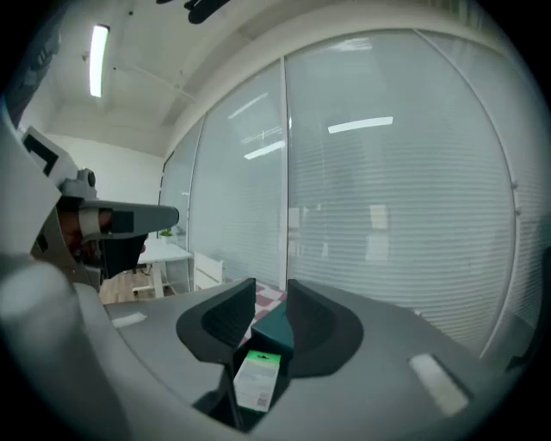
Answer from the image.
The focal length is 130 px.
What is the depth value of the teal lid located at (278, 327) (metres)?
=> 0.229 metres
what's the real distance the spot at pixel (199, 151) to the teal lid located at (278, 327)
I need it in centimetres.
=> 148.2 centimetres
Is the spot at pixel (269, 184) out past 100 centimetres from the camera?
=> No
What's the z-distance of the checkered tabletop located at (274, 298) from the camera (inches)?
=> 17.8 inches
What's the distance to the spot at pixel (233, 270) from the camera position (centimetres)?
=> 72.0 centimetres
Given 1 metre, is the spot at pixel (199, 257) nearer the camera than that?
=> Yes
